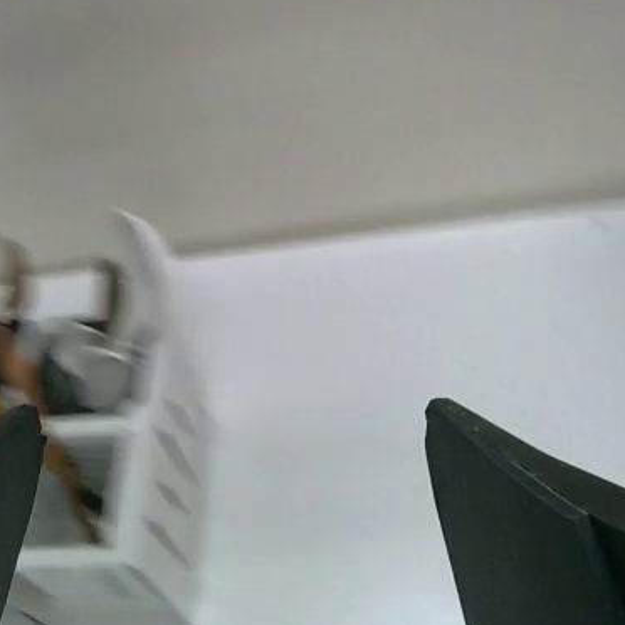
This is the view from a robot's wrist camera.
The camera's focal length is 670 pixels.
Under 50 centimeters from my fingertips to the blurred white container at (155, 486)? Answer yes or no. Yes.
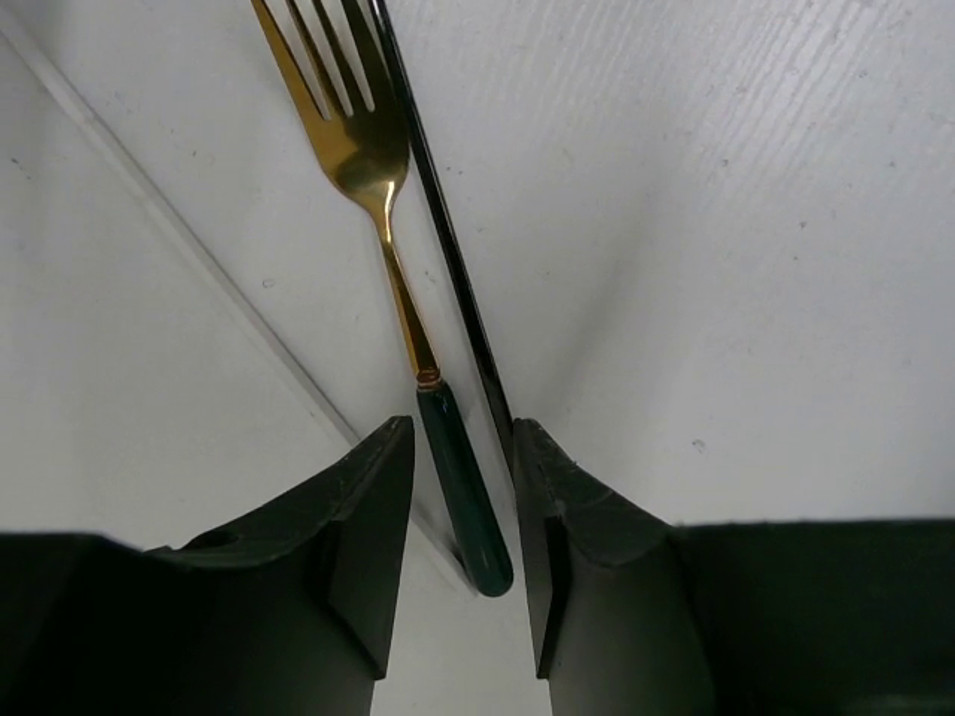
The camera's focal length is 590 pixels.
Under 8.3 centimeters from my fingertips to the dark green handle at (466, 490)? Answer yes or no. Yes.
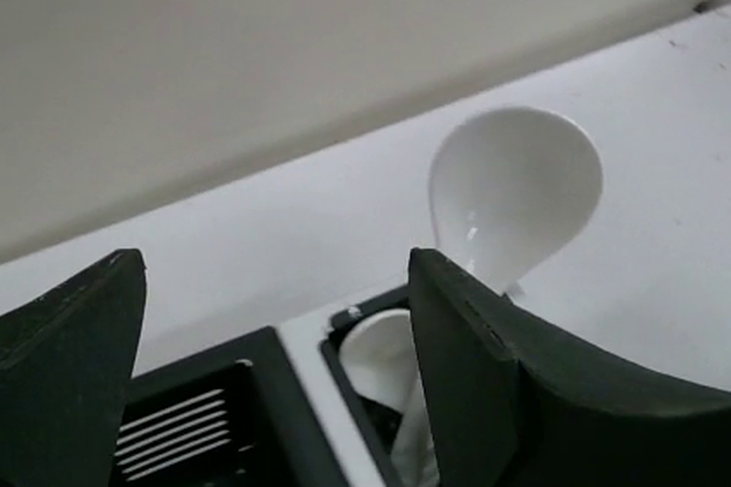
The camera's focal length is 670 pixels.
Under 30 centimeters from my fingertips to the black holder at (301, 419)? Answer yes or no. Yes.
